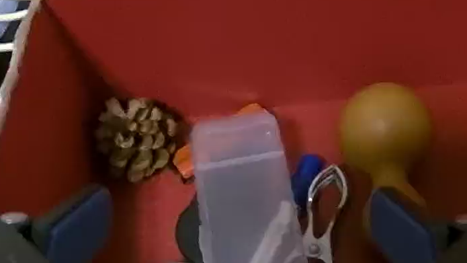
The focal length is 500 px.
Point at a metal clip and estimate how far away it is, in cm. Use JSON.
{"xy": [323, 210], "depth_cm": 27.9}
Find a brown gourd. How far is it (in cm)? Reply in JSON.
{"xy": [387, 129], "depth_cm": 26.4}
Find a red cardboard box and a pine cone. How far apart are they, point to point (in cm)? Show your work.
Red cardboard box: pixel (300, 28), depth ≈ 28.7 cm
Pine cone: pixel (138, 139), depth ≈ 30.1 cm
Gap in the image plane ≈ 11.8 cm
Depth gap = 30.1 − 28.7 = 1.4 cm
Distance = √(gap in the image plane² + depth gap²) = √(11.8² + 1.4²) = 11.9 cm
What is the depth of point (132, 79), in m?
0.31
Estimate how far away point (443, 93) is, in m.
0.33
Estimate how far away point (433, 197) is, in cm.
28.5
